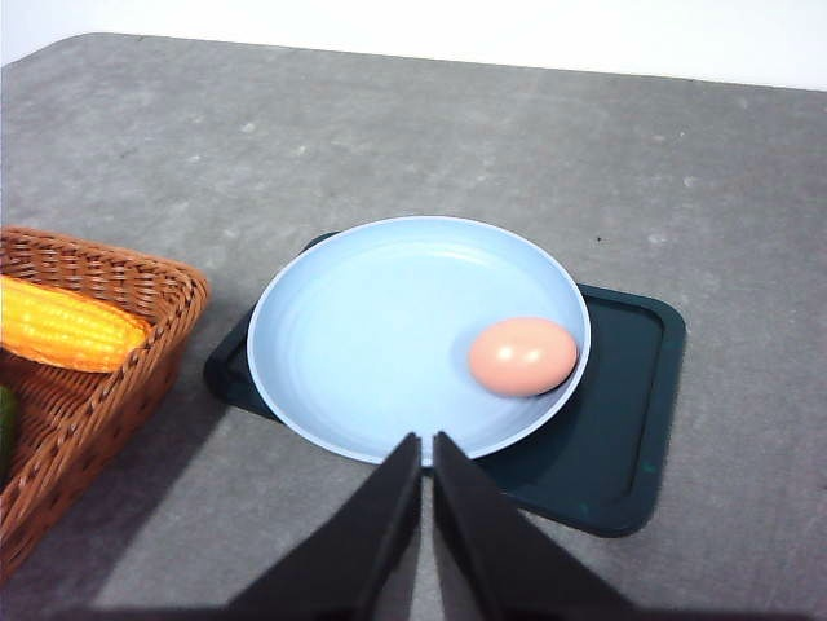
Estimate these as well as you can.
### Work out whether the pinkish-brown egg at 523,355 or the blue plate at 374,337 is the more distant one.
blue plate

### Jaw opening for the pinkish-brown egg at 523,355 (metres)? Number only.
0.057

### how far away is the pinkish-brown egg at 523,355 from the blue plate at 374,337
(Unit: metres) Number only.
0.104

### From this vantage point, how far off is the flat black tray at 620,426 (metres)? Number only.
0.314

